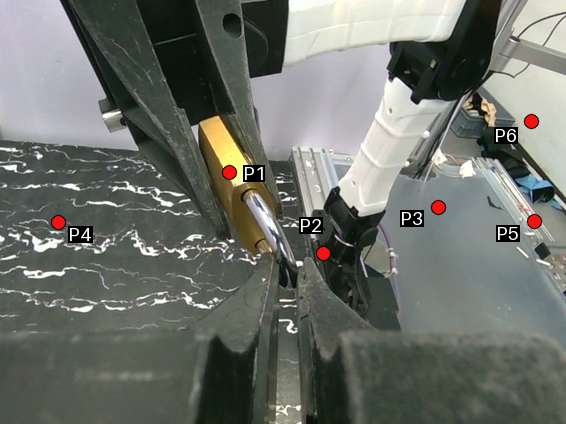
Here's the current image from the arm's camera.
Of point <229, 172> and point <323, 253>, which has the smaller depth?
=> Point <229, 172>
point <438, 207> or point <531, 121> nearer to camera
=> Point <438, 207>
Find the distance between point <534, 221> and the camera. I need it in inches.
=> 34.4 inches
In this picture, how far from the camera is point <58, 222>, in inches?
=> 24.1 inches
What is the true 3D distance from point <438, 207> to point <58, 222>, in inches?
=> 29.0 inches
